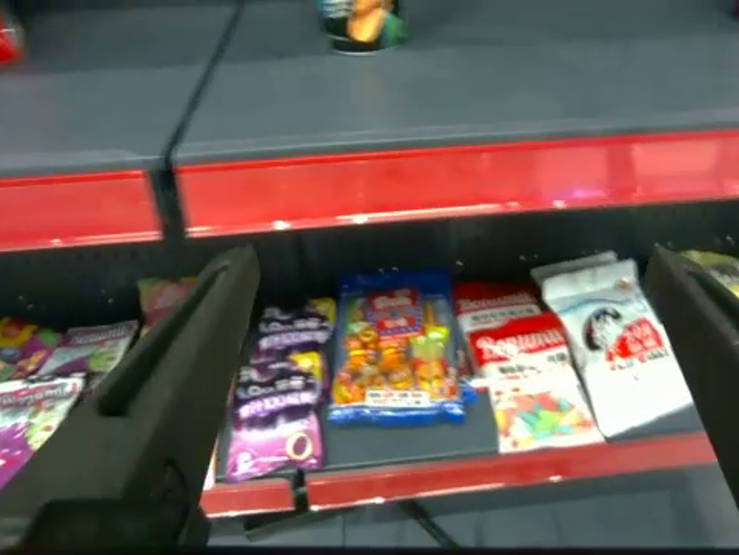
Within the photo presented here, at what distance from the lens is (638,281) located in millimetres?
678

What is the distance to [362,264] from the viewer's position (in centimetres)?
74.1

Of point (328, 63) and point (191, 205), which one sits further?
point (328, 63)

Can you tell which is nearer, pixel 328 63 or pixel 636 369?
pixel 328 63

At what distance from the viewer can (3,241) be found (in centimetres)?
30.7

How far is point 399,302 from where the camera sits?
698 millimetres

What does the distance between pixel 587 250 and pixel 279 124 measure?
23.02 inches

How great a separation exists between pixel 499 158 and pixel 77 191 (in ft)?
0.784

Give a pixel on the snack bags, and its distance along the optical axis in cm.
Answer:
(397, 347), 64.9 cm

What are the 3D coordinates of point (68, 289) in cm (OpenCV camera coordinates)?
(-43.7, 1.8, 77.3)

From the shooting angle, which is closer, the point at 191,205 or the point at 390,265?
the point at 191,205

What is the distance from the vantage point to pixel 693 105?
29.4 centimetres

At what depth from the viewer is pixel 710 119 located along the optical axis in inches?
10.98

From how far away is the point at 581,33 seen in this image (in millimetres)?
395

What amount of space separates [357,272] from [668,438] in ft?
1.525

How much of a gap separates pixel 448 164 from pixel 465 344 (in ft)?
1.350

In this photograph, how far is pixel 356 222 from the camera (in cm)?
29.3

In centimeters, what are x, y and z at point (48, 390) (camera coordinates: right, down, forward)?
(-41.6, 14.8, 68.9)
